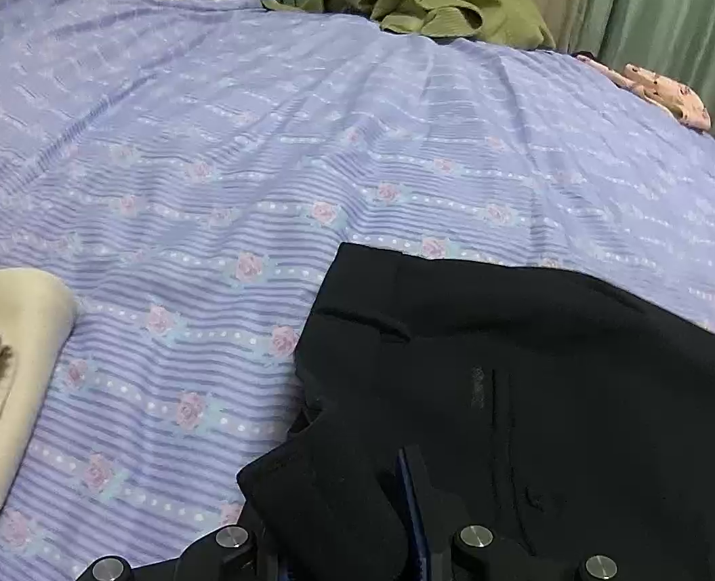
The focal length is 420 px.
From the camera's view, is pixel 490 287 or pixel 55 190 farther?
pixel 55 190

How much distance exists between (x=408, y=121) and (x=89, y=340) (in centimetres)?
34.9

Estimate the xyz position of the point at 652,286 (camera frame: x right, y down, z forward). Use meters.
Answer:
(0.243, -0.013, 0.284)

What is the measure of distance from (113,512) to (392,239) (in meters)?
0.238

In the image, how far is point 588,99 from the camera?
24.94 inches

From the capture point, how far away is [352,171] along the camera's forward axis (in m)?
0.334

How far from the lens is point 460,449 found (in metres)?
0.183

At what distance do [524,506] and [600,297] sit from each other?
0.141 m

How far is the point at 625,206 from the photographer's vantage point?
14.24 inches

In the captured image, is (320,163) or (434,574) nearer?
(434,574)

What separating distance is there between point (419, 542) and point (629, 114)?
0.887m

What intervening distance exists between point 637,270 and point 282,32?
0.770m

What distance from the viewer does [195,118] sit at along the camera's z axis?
1.310ft

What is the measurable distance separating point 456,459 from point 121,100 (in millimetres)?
565

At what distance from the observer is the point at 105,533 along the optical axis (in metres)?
0.151

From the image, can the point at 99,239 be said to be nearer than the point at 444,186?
Yes

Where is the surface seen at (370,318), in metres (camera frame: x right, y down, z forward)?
(0.007, 0.014, 0.219)

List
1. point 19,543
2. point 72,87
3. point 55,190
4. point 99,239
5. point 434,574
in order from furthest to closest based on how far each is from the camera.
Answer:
1. point 72,87
2. point 55,190
3. point 99,239
4. point 19,543
5. point 434,574

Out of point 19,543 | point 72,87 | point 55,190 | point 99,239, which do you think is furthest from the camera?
point 72,87

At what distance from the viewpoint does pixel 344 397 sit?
0.192 m

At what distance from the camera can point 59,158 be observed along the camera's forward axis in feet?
1.165

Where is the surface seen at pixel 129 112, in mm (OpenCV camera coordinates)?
(-271, -226, 421)

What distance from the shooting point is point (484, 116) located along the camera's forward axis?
43.8 cm
